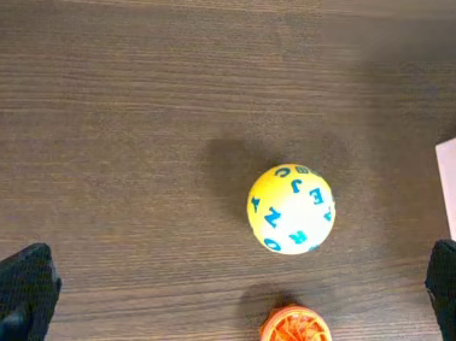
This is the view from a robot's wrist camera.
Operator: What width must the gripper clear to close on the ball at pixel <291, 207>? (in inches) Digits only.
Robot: 2.5
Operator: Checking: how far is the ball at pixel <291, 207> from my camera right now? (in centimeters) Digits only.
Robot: 27.0
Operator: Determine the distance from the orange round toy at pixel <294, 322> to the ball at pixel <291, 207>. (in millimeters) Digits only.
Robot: 91
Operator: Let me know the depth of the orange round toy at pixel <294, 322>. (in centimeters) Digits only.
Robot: 28.8
